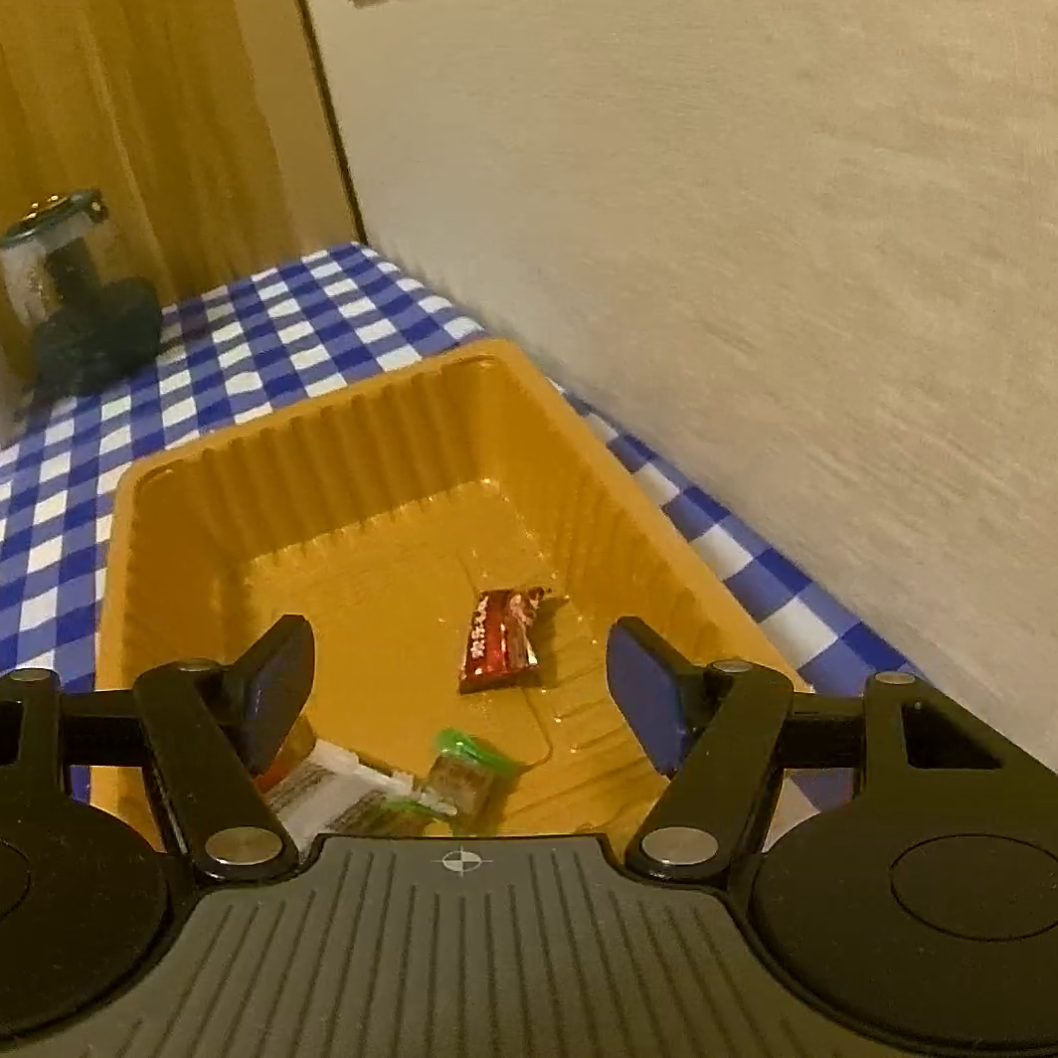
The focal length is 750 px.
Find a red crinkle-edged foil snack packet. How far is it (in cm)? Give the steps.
Position in the image: (498, 651)
Edges: (469, 635), (531, 643)
Size in pixels = √((531 − 469)² + (643 − 635)²) = 63 px
True size ≈ 2.6 cm
Distance from the camera = focal length × true size / size in pixels = 750 × 2.6 / 63 = 31.0 cm
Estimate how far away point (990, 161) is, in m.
0.15
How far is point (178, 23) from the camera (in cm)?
58.2
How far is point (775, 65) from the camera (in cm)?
20.4
